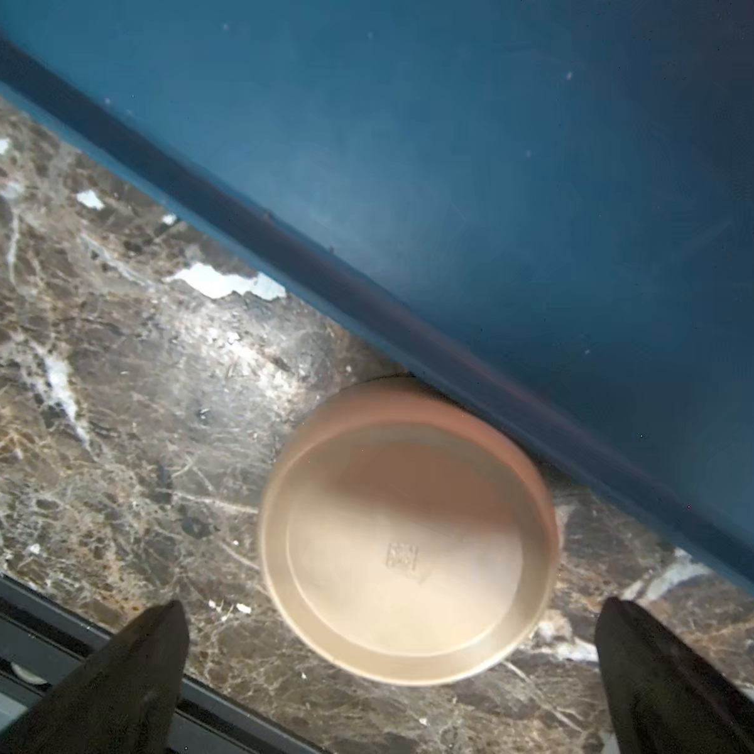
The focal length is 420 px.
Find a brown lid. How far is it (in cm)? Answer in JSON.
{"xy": [459, 579], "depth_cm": 10.5}
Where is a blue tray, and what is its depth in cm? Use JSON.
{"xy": [648, 215], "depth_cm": 9.5}
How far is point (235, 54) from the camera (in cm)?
9.5
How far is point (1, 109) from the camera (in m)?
0.107
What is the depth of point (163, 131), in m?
0.101
